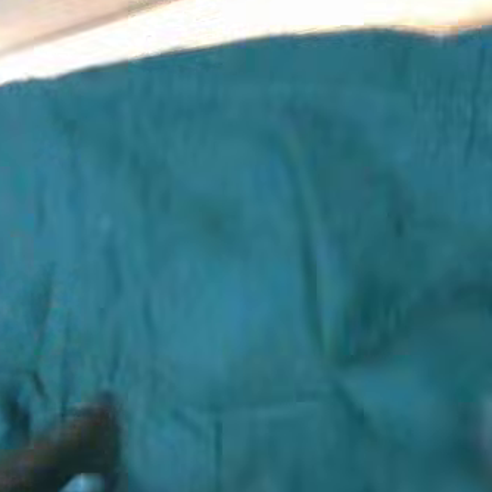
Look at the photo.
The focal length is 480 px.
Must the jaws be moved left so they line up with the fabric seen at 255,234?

Yes.

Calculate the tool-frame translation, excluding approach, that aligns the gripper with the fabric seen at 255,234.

Left: 3cm, down: 3cm.

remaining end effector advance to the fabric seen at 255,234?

About 16cm.

